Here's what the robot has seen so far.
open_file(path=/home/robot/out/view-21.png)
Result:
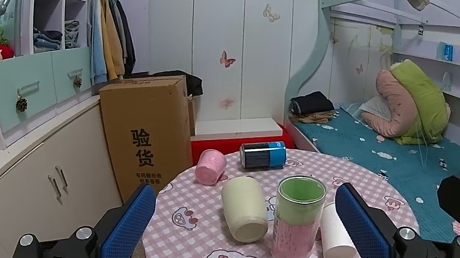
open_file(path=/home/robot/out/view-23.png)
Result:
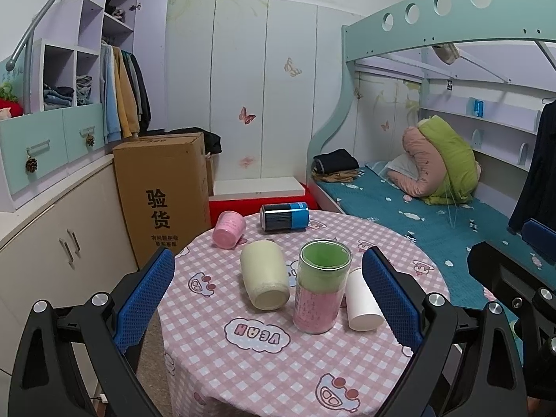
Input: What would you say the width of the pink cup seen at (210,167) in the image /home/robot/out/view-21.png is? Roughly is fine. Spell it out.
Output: seven centimetres
